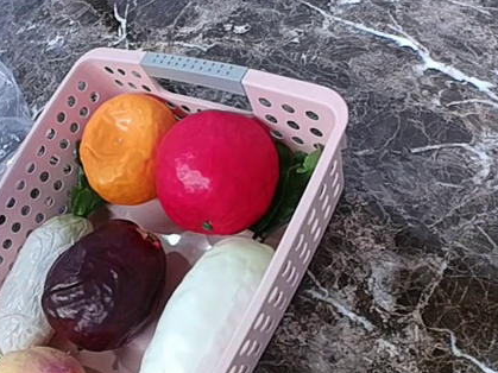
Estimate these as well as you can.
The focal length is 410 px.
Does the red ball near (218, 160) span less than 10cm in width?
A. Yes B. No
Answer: A
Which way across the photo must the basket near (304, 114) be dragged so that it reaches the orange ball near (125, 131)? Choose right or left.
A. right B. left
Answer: B
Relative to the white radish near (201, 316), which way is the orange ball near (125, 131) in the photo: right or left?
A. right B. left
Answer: B
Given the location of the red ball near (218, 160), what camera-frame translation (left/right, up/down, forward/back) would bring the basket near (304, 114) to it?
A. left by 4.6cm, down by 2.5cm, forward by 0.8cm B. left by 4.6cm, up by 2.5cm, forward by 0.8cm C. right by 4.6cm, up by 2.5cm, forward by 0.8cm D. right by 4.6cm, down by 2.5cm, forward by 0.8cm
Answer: A
